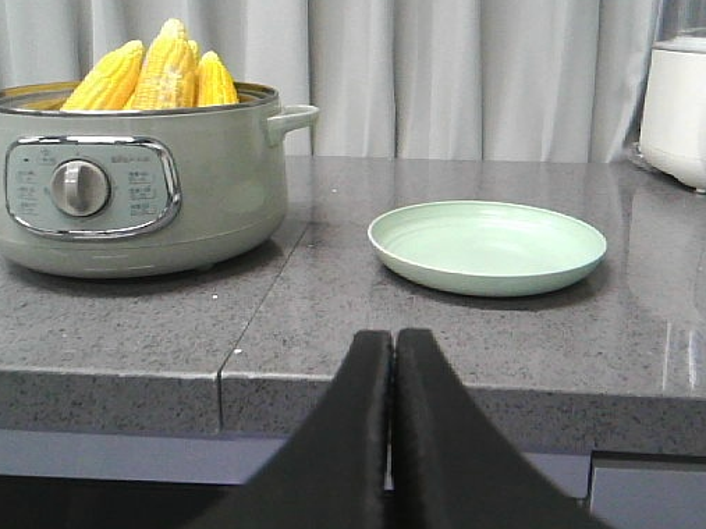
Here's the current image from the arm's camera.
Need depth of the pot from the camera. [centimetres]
The camera is 48.1 cm from the pot.
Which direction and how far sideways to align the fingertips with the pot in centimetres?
Estimate: 20.3 cm left.
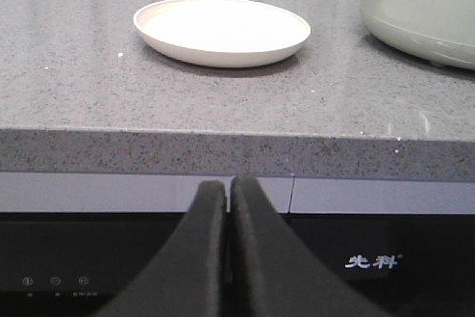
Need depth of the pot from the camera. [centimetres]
The camera is 46.6 cm from the pot.
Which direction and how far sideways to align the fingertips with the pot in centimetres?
Estimate: 22.4 cm right.
